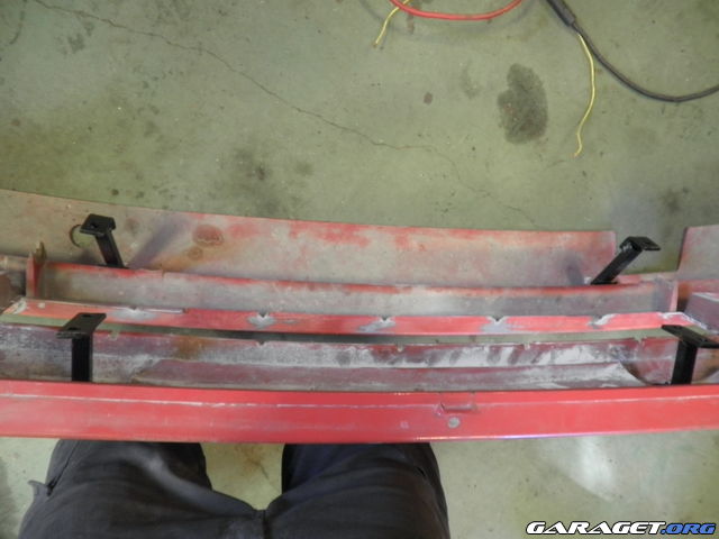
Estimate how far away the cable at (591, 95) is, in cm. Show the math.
Endpoints: (580, 34), (577, 157)
Actual size: about 27.8 cm
Size in the image = sqrt((580 - 577)^2 + (157 - 34)^2) = 123 px
Focal length: about 540 px
Depth = focal length * actual size / size in the image = 540 * 27.8 / 123 = 122.0 cm
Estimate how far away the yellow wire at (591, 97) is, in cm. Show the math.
Endpoints: (580, 34), (577, 156)
Actual size: about 27.6 cm
Size in the image = sqrt((580 - 577)^2 + (156 - 34)^2) = 122 px
Depth = focal length * actual size / size in the image = 540 * 27.6 / 122 = 122.2 cm
